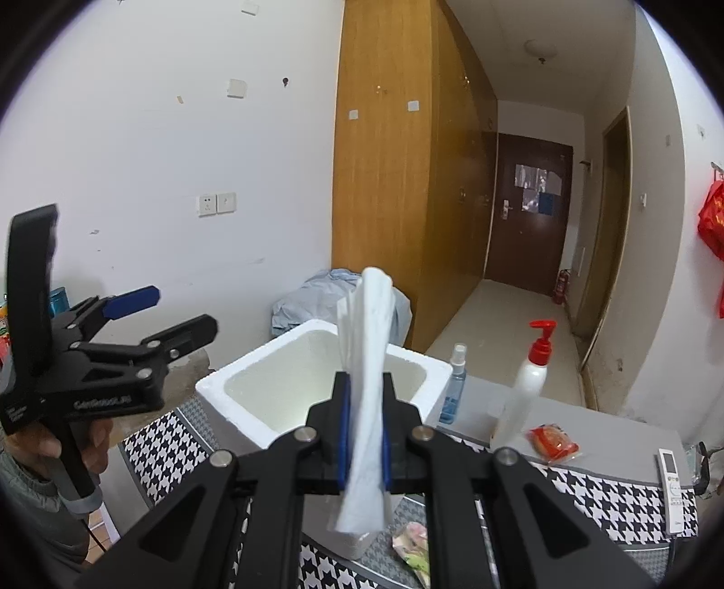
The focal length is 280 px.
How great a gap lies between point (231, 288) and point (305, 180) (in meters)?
0.68

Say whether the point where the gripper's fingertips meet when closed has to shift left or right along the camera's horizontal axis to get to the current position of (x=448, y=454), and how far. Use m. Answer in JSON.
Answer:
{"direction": "right", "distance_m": 0.022}

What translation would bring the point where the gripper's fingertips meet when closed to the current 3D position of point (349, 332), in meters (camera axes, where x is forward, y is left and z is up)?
(0.002, 0.007, 0.025)

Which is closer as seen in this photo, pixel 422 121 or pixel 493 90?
pixel 422 121

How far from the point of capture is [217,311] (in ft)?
3.68

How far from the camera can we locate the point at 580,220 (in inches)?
100.06

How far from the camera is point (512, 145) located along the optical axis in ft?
9.02

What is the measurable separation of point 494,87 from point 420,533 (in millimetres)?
3830

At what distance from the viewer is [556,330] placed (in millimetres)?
2260

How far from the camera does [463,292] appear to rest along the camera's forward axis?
8.503 feet

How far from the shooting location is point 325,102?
1.24m

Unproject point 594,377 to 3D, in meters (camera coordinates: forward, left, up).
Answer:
(1.334, -1.566, -0.466)

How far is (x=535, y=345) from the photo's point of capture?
0.28 m

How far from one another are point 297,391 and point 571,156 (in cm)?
393.0

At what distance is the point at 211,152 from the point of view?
859mm

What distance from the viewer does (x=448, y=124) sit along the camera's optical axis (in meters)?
1.28

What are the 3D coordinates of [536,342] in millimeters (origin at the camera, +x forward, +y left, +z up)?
(283, -208, -41)

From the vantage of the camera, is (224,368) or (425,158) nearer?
(224,368)

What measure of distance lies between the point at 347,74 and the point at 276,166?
768 mm

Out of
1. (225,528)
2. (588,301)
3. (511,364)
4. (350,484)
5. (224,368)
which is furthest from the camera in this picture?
(588,301)

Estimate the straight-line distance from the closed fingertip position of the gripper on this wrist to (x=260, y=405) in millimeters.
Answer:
182

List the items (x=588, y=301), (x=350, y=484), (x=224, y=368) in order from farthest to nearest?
1. (x=588, y=301)
2. (x=224, y=368)
3. (x=350, y=484)

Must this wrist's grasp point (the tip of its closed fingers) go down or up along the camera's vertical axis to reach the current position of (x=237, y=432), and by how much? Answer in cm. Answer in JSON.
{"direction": "down", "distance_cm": 5.5}

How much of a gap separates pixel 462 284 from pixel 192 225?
7.440 feet

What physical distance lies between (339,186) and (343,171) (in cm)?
9.9

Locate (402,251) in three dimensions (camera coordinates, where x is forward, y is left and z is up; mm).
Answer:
(1433, -214, 298)

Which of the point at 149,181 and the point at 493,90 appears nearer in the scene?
the point at 149,181
